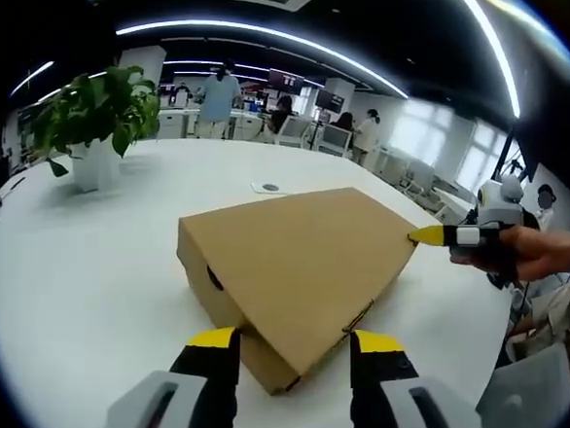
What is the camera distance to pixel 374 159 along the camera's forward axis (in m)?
3.558

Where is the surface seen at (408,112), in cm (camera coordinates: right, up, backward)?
(287.9, 255.6, -385.5)

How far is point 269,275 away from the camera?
0.126 m

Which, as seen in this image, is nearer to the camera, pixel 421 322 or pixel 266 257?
pixel 266 257

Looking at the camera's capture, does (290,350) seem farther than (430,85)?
No

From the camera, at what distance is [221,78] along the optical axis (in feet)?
6.719

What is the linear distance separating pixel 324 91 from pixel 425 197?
2337 mm

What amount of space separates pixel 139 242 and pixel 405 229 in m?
0.377

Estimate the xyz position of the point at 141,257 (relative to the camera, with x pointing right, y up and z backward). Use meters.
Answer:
(-0.196, -0.052, -0.225)

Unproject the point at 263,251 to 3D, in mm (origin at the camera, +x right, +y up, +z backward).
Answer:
(-16, -26, -142)

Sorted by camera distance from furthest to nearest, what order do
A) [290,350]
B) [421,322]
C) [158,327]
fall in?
[421,322]
[158,327]
[290,350]

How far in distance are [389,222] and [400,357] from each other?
20.0 centimetres

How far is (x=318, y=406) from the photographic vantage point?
0.120 m

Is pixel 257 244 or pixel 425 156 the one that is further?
pixel 425 156

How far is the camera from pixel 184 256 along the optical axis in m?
0.157

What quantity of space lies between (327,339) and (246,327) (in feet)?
0.150

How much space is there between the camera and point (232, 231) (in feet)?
0.501

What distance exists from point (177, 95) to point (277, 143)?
139.80 inches

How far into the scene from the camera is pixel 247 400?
116 millimetres

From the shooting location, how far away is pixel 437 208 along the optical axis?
88.67 inches

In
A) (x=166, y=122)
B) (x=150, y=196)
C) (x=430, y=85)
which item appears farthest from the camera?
(x=430, y=85)

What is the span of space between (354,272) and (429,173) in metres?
3.273

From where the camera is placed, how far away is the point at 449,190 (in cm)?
315.9
